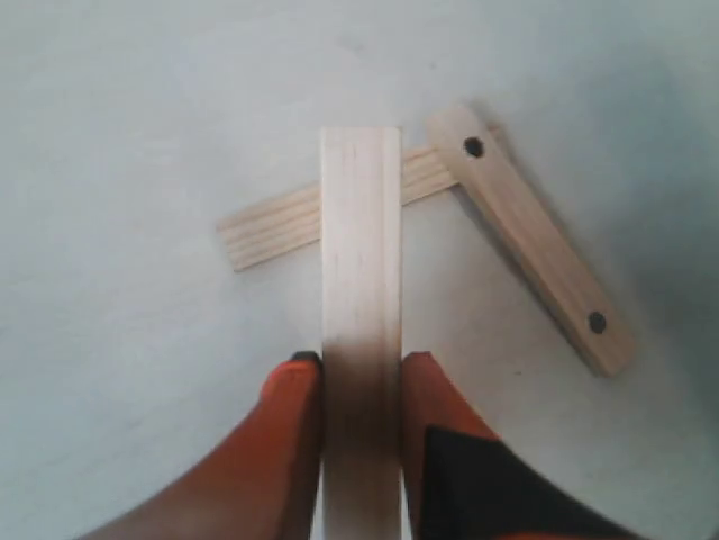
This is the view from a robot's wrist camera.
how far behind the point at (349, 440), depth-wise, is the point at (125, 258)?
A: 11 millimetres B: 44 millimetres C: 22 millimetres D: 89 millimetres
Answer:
D: 89 millimetres
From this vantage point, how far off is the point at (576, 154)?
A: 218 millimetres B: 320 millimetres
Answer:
A: 218 millimetres
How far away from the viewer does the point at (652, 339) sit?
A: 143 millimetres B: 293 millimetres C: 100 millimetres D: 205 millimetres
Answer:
D: 205 millimetres
